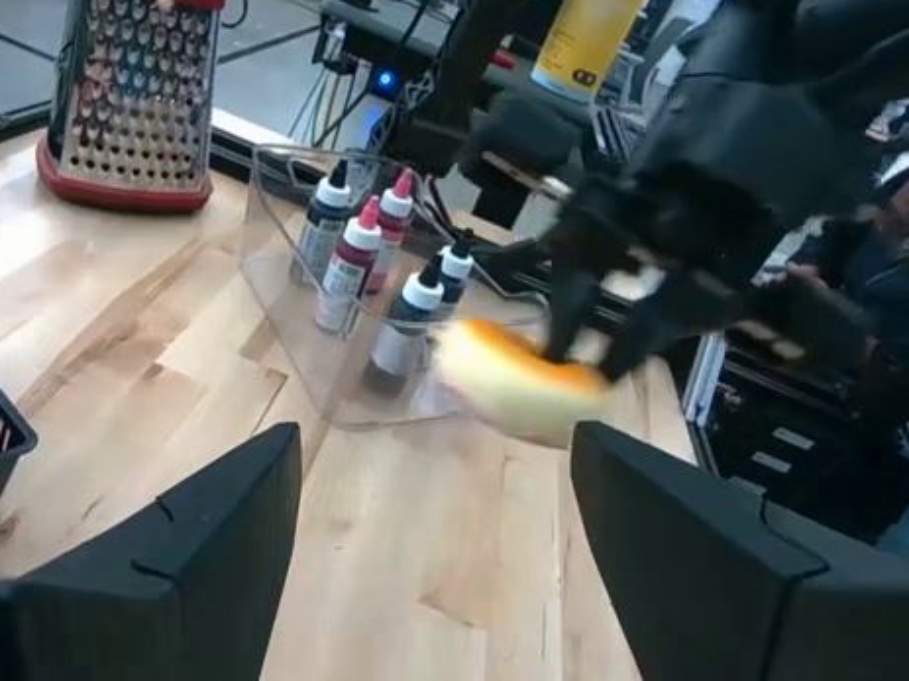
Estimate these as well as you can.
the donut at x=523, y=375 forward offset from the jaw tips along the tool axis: 12.9 centimetres
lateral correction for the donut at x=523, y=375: Right
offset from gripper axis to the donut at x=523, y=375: 4.3 centimetres to the right, then 4.4 centimetres down
